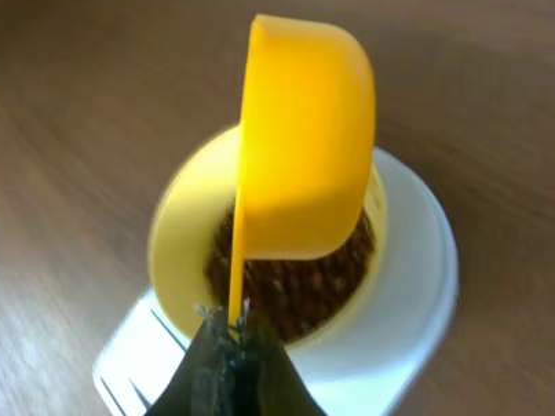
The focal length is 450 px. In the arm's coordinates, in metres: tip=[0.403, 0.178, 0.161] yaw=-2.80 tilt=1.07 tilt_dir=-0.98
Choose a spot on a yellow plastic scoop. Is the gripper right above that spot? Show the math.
Yellow plastic scoop: pixel (309, 84)
Spot straight below the gripper: (373, 402)
Gap right in the image ≈ 0.021 m (as if seen from straight overhead; perspective puts the point's pixel left of the landing spot)
Gap up in the image ≈ 0.057 m
Image right, in the arm's axes = (cos(yaw), sin(yaw)) = (cos(-2.80), sin(-2.80)) = (-0.942, -0.335)
Image up, in the arm's axes = (-sin(yaw), cos(yaw)) = (0.335, -0.942)
Move = gap right × image right + gap up × image up = 0.021 × (-0.942, -0.335) + 0.057 × (0.335, -0.942) = (-0.001, -0.061) m
Target = tip + move = (0.403, 0.178) + (-0.001, -0.061) = (0.402, 0.117) m
Length of the move = √((-0.001)² + (-0.061)²) = 0.061 m
Lined up (within 0.02 m)? 0.061 ≥ 0.02, so no
